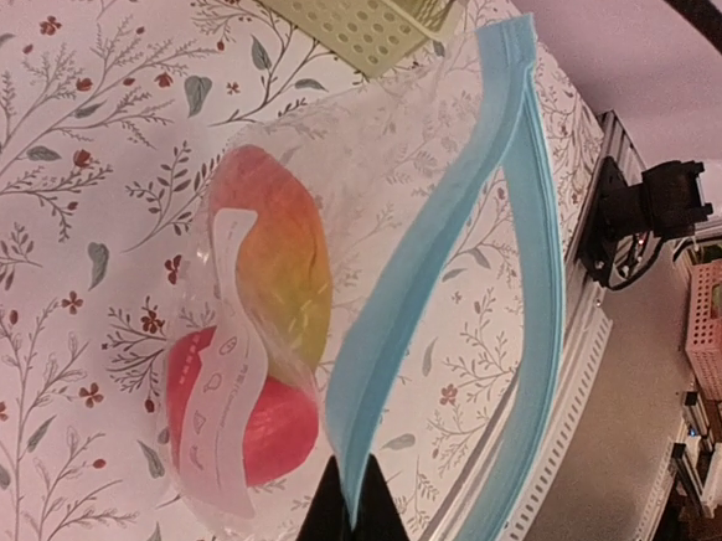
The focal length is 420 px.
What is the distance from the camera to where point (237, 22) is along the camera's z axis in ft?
0.907

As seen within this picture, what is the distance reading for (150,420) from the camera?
0.220 meters

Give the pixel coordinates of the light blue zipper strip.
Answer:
(437, 248)

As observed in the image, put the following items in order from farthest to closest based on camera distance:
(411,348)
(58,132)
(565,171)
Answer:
(565,171)
(411,348)
(58,132)

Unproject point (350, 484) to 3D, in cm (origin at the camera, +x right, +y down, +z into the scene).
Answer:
(-0.2, 4.2, 7.5)

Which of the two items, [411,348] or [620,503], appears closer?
[411,348]

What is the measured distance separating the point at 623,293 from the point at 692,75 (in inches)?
13.79

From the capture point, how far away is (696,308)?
0.636m

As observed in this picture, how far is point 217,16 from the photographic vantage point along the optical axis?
0.268m

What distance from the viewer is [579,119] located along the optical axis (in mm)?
510

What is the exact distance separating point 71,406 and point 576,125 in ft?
2.018

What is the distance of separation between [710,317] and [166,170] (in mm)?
865

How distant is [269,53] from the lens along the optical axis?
0.287 meters

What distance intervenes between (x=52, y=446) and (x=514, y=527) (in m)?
0.403

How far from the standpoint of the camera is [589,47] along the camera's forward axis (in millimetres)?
517

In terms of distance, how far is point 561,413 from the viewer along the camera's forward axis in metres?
0.404

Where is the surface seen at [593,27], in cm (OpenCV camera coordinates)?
(34.6, -35.2, 48.8)

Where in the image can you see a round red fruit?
(254, 421)
